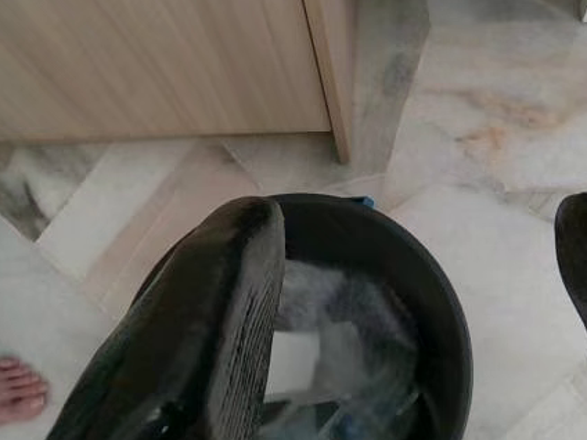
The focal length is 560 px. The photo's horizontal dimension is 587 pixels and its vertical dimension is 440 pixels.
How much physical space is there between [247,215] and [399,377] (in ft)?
1.977

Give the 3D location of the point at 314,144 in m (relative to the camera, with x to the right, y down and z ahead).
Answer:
(0.034, -0.116, 0.858)

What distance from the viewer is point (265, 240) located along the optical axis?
85 mm

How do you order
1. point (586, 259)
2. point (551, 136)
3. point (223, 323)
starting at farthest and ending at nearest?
point (551, 136)
point (586, 259)
point (223, 323)

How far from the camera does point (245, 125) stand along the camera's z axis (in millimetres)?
773

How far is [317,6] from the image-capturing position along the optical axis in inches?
21.41

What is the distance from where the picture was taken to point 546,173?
0.769 metres

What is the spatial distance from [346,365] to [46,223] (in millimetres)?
526

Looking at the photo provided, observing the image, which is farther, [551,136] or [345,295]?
[551,136]

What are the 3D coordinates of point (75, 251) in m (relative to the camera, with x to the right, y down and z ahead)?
(-0.324, 0.046, 0.875)

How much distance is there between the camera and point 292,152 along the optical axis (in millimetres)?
861

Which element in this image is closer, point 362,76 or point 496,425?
point 496,425

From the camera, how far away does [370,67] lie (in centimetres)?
89.0

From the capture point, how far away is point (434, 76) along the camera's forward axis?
863 mm

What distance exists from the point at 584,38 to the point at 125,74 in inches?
27.32

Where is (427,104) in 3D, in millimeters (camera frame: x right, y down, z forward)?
(208, -179, 847)

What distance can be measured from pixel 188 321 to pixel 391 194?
0.757 metres

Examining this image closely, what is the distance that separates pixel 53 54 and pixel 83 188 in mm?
291

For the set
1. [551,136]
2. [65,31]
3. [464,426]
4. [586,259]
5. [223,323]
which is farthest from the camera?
[551,136]

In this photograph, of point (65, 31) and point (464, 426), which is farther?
point (65, 31)

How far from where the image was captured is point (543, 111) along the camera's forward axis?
806mm

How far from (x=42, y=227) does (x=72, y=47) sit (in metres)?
0.355

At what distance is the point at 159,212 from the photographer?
87.0cm
